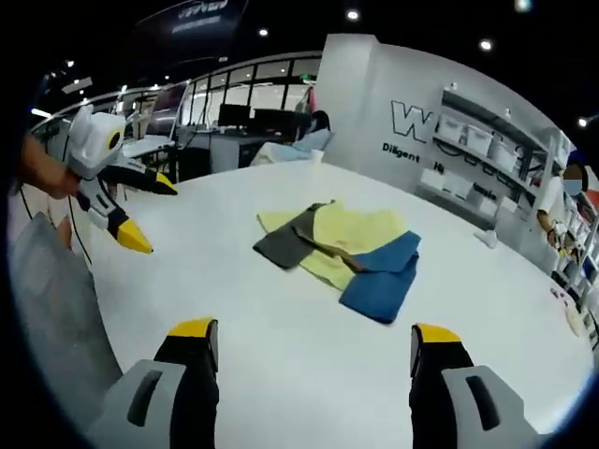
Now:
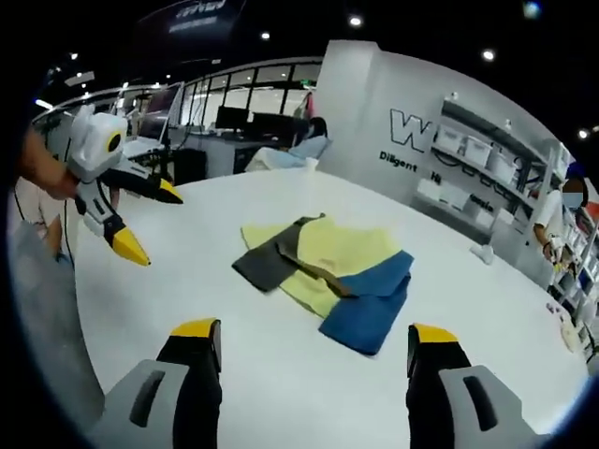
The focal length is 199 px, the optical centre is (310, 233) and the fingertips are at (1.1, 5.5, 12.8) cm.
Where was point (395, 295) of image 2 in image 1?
[405, 271]
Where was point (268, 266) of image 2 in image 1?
[287, 246]
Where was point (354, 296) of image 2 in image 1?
[368, 271]
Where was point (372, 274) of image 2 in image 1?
[383, 252]
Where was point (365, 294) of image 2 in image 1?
[378, 270]
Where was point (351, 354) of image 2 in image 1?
[368, 323]
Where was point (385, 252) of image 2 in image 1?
[393, 232]
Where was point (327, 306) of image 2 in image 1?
[345, 280]
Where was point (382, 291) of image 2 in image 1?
[393, 267]
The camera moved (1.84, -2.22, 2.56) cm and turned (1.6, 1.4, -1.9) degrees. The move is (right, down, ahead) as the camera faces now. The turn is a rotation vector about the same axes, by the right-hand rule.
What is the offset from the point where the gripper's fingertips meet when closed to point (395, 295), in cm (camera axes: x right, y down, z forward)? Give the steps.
In image 1: (405, 271)
Lens distortion: too large to triangulate
Depth ≈ 32.3 cm
Right of the camera ≈ 15.4 cm
Down from the camera ≈ 11.1 cm
Offset = (right, down, depth) - fingertips = (15.4, 11.1, 32.3) - (1.1, 5.5, 12.8) = (14.3, 5.6, 19.5) cm
Would the fingertips close on that exact spot? no
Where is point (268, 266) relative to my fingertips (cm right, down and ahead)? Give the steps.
In image 1: (287, 246)
Lens distortion: small
With the camera's turn undone = (287, 246) rotated by (-1.6, -1.4, 1.9) degrees = (281, 251)
Disparity in y = 251 - 266 = -15 px
Pixels from centre = 251 - 233 = 18 px
Depth = (focal length * move down - pixels from centre * move ahead) / disparity = (199 * (-2.22) - 18 * 2.56) / (-15) = (-441.78 - 46.08) / (-15) = -487.86 / (-15) = 32.5 cm
Right of the camera ≈ -7.1 cm
Down from the camera ≈ 5.4 cm
Offset = (right, down, depth) - fingertips = (-7.1, 5.4, 32.5) - (1.1, 5.5, 12.8) = (-8.2, -0.1, 19.7) cm
Would the fingertips close on that exact spot? no
